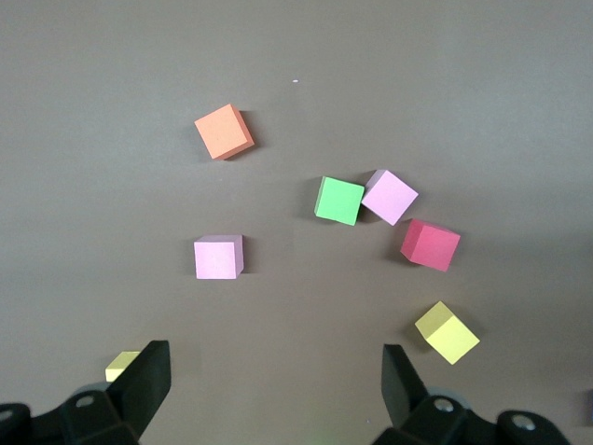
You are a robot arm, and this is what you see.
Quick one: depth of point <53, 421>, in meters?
0.102 m
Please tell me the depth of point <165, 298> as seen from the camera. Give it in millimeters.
639 mm
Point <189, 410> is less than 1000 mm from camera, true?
yep
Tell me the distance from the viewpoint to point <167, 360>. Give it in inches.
5.9 in
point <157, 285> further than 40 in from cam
nope
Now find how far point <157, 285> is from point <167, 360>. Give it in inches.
20.7 in
